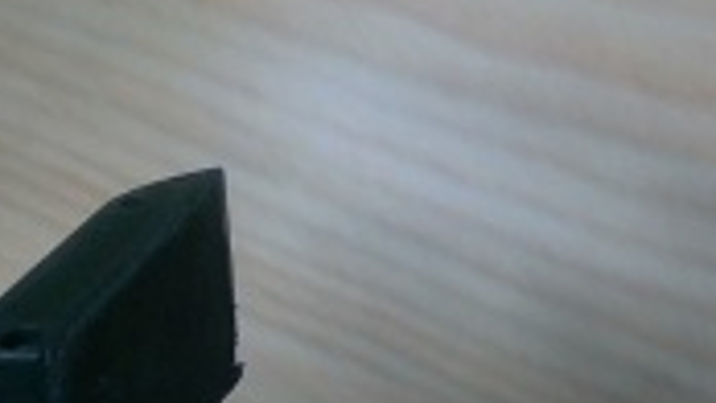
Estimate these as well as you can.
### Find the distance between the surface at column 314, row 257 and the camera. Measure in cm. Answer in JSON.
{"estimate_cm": 16.5}

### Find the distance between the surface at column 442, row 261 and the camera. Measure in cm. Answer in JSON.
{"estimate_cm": 15.9}

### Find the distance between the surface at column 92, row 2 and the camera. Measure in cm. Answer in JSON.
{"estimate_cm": 20.3}

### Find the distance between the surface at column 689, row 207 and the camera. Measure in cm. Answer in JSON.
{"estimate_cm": 15.3}

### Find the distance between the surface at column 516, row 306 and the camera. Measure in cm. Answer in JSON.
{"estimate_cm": 15.3}

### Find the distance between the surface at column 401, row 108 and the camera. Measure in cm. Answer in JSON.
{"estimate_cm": 17.4}

